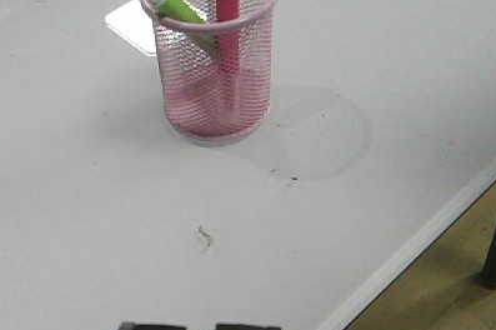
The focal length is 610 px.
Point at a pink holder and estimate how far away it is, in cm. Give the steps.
Pixel: (215, 64)
Edge pixels: (156, 49), (270, 49)
Size in pixels = 270 - 156 = 114 px
True size ~ 7.5 cm
Distance = focal length * true size / size in pixels = 610 * 7.5 / 114 = 40.1 cm
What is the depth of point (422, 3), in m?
0.516
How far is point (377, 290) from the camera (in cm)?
36.3
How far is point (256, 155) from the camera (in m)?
0.433
